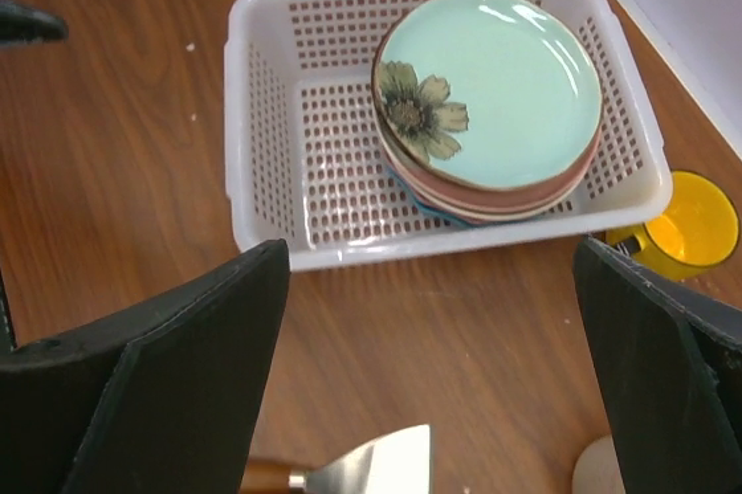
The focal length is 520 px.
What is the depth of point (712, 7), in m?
0.56
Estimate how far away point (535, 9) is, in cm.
48.1
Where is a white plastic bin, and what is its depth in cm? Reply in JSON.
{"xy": [310, 184], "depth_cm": 50.0}
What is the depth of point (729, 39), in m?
0.56
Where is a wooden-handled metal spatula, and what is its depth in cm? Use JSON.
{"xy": [390, 466], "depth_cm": 41.5}
